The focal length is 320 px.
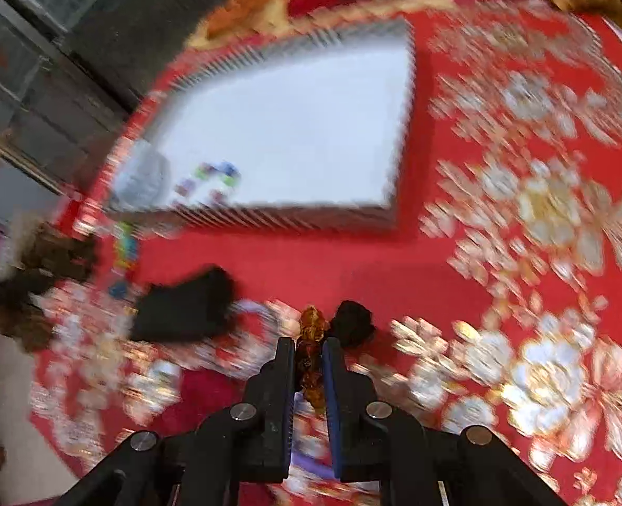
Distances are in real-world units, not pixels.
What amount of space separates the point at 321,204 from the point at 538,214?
0.140 metres

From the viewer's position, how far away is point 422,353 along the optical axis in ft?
0.549

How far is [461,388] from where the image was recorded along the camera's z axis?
0.150 m

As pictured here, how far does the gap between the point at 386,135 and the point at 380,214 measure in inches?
3.59

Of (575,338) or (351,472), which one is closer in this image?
(351,472)

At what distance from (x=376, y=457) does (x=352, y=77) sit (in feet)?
1.036

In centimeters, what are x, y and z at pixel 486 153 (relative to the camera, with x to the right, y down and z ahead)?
(12.7, -7.2, 20.1)

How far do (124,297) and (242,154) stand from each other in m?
0.188

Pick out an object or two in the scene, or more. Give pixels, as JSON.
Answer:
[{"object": "amber bead bracelet", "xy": [312, 350]}, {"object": "black tuft", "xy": [354, 316]}]

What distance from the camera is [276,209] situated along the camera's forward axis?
20.6cm

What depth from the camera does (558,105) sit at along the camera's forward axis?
0.189m

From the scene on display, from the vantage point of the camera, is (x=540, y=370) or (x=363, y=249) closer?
(x=540, y=370)

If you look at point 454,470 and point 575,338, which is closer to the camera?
point 454,470

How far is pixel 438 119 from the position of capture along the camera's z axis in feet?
0.754

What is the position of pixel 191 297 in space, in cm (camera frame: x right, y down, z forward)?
(-8.1, 3.0, 20.9)

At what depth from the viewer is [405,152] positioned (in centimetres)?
22.8

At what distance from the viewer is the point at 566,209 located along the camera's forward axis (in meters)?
0.161

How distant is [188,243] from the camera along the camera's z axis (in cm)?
28.1
